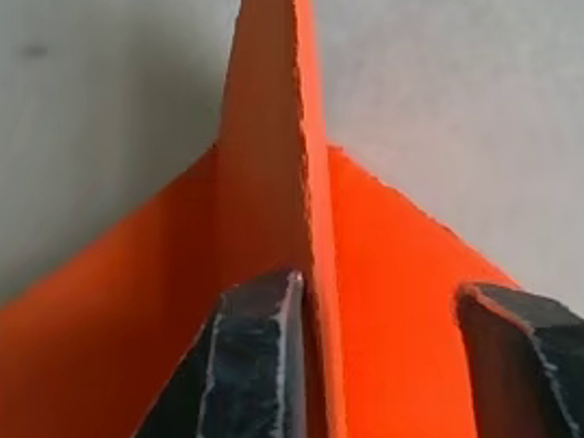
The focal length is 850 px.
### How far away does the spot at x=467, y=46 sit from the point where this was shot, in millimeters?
175 millimeters

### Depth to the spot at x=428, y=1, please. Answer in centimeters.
18.0 centimeters

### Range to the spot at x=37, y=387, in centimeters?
13.9 centimeters

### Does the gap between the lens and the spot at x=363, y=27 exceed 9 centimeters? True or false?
true

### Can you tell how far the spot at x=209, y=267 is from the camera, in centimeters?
14.9 centimeters

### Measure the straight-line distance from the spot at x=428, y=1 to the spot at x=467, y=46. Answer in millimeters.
14 millimeters

